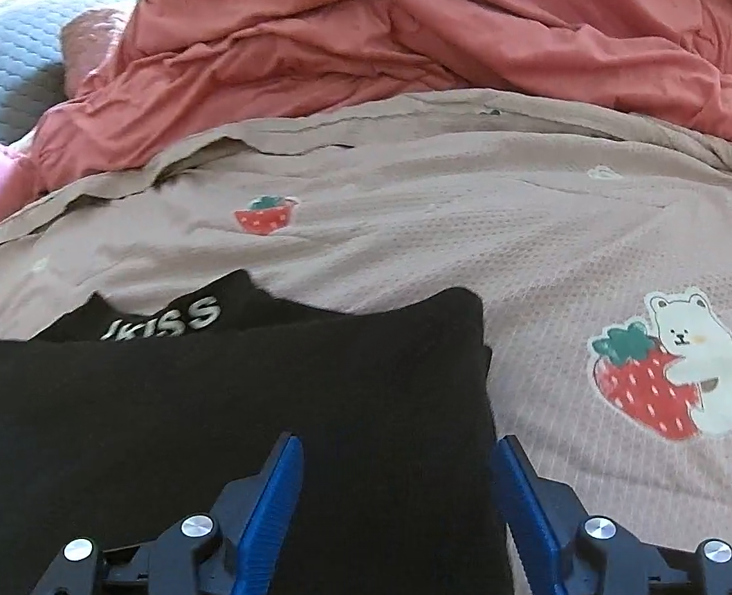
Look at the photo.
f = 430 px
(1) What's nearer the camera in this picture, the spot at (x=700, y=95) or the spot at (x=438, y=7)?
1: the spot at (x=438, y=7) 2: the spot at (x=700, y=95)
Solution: 2: the spot at (x=700, y=95)
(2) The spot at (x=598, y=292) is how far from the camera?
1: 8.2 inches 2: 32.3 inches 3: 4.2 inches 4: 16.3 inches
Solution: 1: 8.2 inches
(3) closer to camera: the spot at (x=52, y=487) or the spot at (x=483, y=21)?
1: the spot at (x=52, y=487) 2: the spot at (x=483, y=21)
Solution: 1: the spot at (x=52, y=487)
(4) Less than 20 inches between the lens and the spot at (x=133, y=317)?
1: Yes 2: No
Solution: 1: Yes
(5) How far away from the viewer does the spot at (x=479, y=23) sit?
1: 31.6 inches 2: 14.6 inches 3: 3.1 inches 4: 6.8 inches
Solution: 2: 14.6 inches
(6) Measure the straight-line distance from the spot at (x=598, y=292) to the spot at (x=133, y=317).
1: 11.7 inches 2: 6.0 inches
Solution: 1: 11.7 inches
